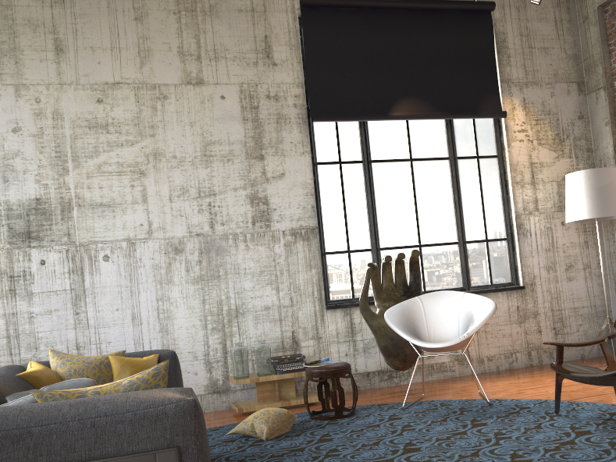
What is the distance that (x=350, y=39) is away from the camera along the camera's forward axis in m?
8.09

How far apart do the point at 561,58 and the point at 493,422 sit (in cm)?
546

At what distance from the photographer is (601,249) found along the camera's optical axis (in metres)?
8.65

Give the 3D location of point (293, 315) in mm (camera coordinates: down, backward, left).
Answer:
(931, -7594, 153)

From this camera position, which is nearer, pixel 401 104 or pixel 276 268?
pixel 276 268

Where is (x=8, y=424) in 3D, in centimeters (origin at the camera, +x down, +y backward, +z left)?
(63, -229, 97)

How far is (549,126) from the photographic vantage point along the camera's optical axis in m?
8.66

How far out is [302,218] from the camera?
25.4 feet

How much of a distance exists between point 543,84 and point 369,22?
2.40 m

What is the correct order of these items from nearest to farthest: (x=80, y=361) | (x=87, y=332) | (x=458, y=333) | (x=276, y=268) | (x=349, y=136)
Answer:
(x=80, y=361)
(x=458, y=333)
(x=87, y=332)
(x=276, y=268)
(x=349, y=136)

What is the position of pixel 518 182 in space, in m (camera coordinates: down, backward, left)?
(-0.60, -8.46, -2.61)

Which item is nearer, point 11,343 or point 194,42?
point 11,343

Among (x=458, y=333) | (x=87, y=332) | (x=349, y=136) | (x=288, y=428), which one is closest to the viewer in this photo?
(x=288, y=428)

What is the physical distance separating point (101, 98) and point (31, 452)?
5.68 meters

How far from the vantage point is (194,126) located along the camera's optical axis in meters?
7.57

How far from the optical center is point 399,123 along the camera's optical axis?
8.28 meters

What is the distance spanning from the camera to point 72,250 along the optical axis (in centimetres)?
712

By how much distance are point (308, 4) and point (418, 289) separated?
344 cm

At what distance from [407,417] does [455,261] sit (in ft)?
9.54

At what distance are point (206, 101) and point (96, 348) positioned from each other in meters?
2.85

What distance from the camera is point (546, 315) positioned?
8.36 meters

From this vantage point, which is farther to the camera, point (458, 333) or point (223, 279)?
point (223, 279)

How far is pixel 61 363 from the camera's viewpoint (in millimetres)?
4575
